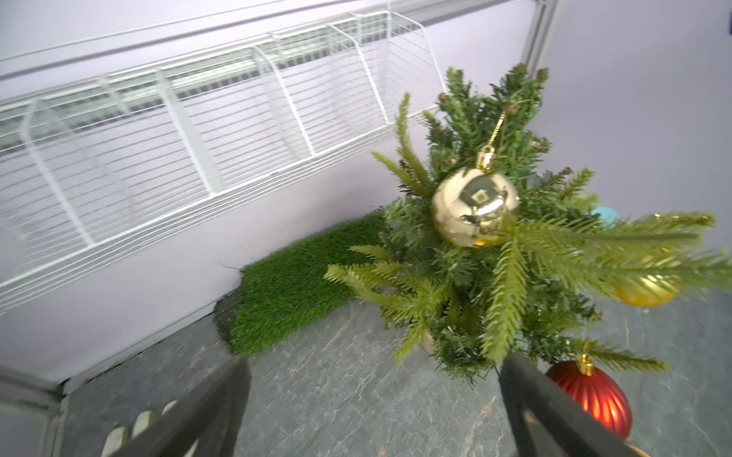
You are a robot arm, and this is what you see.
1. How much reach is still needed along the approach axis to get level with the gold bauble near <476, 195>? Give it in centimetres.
10 cm.
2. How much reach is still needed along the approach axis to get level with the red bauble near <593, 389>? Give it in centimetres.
6 cm.
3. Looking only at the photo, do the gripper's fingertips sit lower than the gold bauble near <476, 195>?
Yes.
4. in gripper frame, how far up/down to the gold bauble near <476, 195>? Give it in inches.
Up by 1 in.
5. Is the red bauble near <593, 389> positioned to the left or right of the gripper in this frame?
Right.
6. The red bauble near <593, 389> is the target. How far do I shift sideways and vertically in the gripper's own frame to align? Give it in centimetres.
Right by 17 cm / down by 10 cm.
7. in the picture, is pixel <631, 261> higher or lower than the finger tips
Higher.
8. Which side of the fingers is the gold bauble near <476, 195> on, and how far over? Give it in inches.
Right by 3 in.
